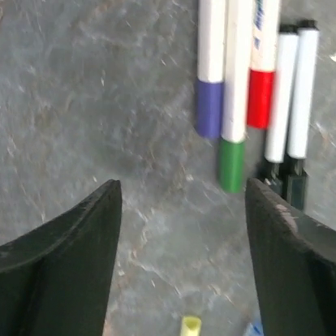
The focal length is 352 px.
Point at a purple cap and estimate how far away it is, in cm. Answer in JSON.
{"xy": [209, 109], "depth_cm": 18.2}
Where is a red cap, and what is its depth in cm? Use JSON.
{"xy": [260, 99], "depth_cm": 18.1}
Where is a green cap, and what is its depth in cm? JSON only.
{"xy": [231, 165], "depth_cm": 19.2}
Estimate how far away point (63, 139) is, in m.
0.197
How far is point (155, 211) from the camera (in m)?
0.211
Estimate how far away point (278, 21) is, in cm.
17.2
